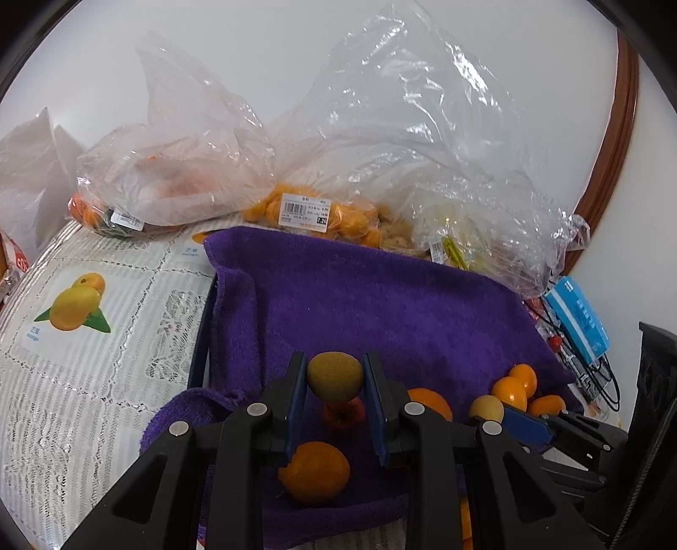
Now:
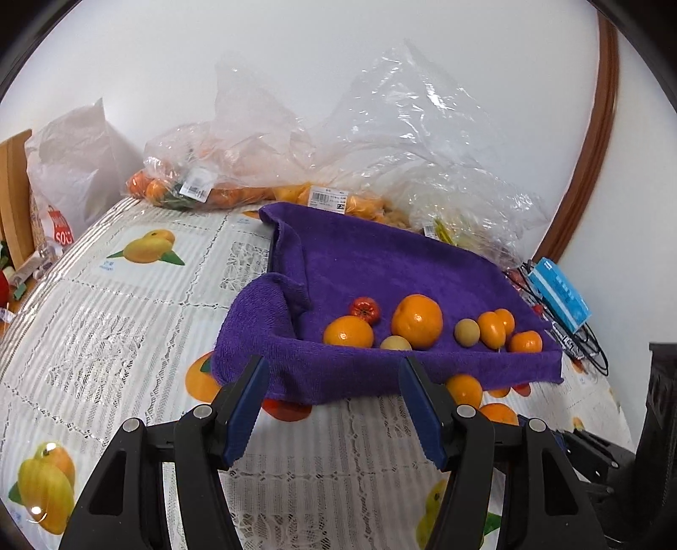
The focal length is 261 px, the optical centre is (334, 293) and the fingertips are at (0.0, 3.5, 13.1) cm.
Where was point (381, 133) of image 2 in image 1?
[372, 123]
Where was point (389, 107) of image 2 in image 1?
[388, 83]
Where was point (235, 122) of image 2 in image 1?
[171, 122]
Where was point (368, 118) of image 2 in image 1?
[355, 100]
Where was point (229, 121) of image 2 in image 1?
[163, 121]
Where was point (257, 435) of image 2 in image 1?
out of view
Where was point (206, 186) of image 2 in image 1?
[139, 212]
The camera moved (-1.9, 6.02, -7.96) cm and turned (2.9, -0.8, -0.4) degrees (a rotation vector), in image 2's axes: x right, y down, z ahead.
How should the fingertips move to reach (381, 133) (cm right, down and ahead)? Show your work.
Match in image 1: (372, 123)
Lens distortion: too large to triangulate
Depth by eye ≈ 21.0 cm
Right of the camera ≈ 4.5 cm
Down from the camera ≈ -15.2 cm
Offset = (right, down, depth) − fingertips = (4.5, -15.2, 21.0) − (0.0, 3.5, 13.1) = (4.5, -18.7, 7.9) cm
If I closed now, would that point be between the fingertips? no
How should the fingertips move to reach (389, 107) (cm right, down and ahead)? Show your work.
Match in image 1: (388, 83)
Lens distortion: too large to triangulate
Depth by eye ≈ 20.5 cm
Right of the camera ≈ 5.4 cm
Down from the camera ≈ -18.4 cm
Offset = (right, down, depth) − fingertips = (5.4, -18.4, 20.5) − (0.0, 3.5, 13.1) = (5.4, -21.9, 7.4) cm
If I closed now, would that point be between the fingertips? no
